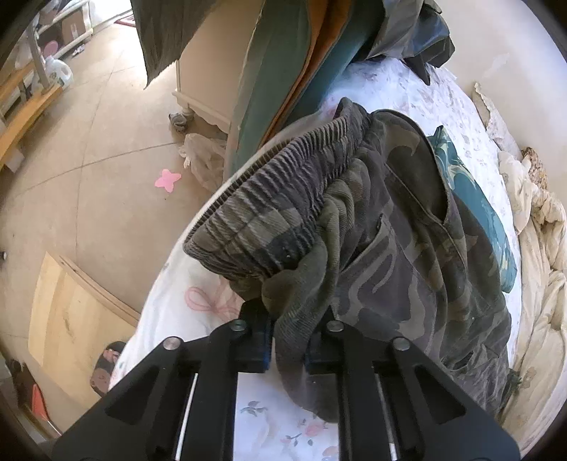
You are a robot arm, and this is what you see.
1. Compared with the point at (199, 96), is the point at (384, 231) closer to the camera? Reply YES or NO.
YES
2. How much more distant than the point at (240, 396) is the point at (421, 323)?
1.5 in
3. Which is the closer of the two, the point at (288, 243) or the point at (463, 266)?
the point at (288, 243)
